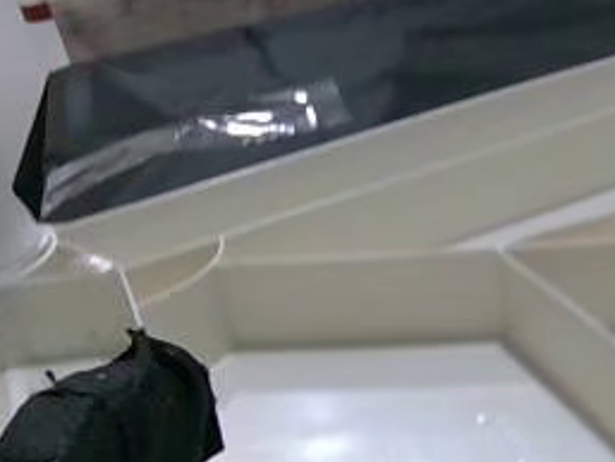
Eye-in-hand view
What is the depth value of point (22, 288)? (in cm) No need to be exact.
36 cm.

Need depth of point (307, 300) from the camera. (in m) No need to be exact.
0.34 m from the camera.

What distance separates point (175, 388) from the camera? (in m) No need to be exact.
Looks like 0.10 m.

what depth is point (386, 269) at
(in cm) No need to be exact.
Around 33 cm.

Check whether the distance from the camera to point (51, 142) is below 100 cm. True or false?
true

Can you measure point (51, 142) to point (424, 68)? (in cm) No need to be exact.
I'd say 23 cm.

